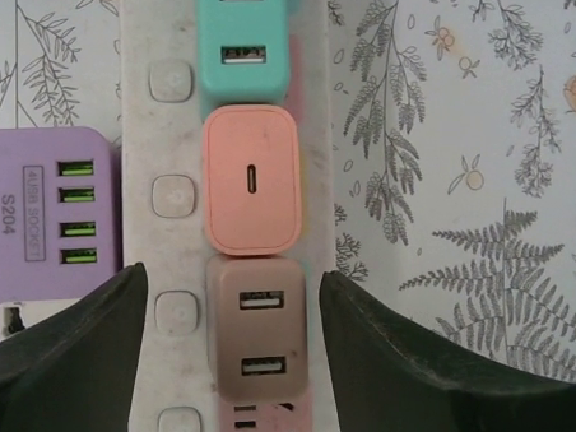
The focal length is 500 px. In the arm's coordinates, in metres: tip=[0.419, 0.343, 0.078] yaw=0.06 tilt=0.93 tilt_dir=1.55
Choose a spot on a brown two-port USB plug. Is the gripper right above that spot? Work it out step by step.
Brown two-port USB plug: at (258, 326)
Going straight down, the gripper lands at: (232, 280)
Offset right in the picture: about 0.006 m
Offset up in the picture: about -0.012 m
Picture right, in the arm's axes = (cos(yaw), sin(yaw)) = (cos(0.06), sin(0.06)) = (0.998, 0.060)
Picture up, in the arm's axes = (-sin(yaw), cos(yaw)) = (-0.060, 0.998)
Move = offset right * picture right + offset up * picture up = 0.006 * (0.998, 0.060) + (-0.012) * (-0.060, 0.998) = (0.007, -0.012) m
Target = tip + move = (0.419, 0.343) + (0.007, -0.012) = (0.426, 0.331) m
Distance to move = sqrt(0.007^2 + (-0.012)^2) = 0.014 m
Lined up (within 0.02 m)? 0.014 < 0.02, so yes
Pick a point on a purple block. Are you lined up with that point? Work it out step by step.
Purple block: at (45, 231)
Going straight down, the gripper lands at: (232, 280)
Offset right in the picture: about -0.063 m
Offset up in the picture: about 0.015 m
Picture right, in the arm's axes = (cos(yaw), sin(yaw)) = (cos(0.06), sin(0.06)) = (0.998, 0.060)
Picture up, in the arm's axes = (-sin(yaw), cos(yaw)) = (-0.060, 0.998)
Move = offset right * picture right + offset up * picture up = -0.063 * (0.998, 0.060) + 0.015 * (-0.060, 0.998) = (-0.064, 0.011) m
Target = tip + move = (0.419, 0.343) + (-0.064, 0.011) = (0.355, 0.354) m
Distance to move = sqrt((-0.064)^2 + 0.011^2) = 0.065 m
Lined up (within 0.02 m)? 0.065 >= 0.02, so no
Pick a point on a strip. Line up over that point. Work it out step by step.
Strip: at (166, 242)
Going straight down, the gripper lands at: (232, 280)
Offset right in the picture: about -0.020 m
Offset up in the picture: about 0.011 m
Picture right, in the arm's axes = (cos(yaw), sin(yaw)) = (cos(0.06), sin(0.06)) = (0.998, 0.060)
Picture up, in the arm's axes = (-sin(yaw), cos(yaw)) = (-0.060, 0.998)
Move = offset right * picture right + offset up * picture up = -0.020 * (0.998, 0.060) + 0.011 * (-0.060, 0.998) = (-0.021, 0.010) m
Target = tip + move = (0.419, 0.343) + (-0.021, 0.010) = (0.398, 0.353) m
Distance to move = sqrt((-0.021)^2 + 0.010^2) = 0.023 m
Lined up before moving (within 0.02 m)? 0.023 >= 0.02, so no
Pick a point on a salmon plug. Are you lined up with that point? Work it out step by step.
Salmon plug: at (252, 180)
Going straight down, the gripper lands at: (232, 280)
Offset right in the picture: about 0.005 m
Offset up in the picture: about 0.029 m
Picture right, in the arm's axes = (cos(yaw), sin(yaw)) = (cos(0.06), sin(0.06)) = (0.998, 0.060)
Picture up, in the arm's axes = (-sin(yaw), cos(yaw)) = (-0.060, 0.998)
Move = offset right * picture right + offset up * picture up = 0.005 * (0.998, 0.060) + 0.029 * (-0.060, 0.998) = (0.003, 0.029) m
Target = tip + move = (0.419, 0.343) + (0.003, 0.029) = (0.422, 0.372) m
Distance to move = sqrt(0.003^2 + 0.029^2) = 0.029 m
Lined up (within 0.02 m)? 0.029 >= 0.02, so no
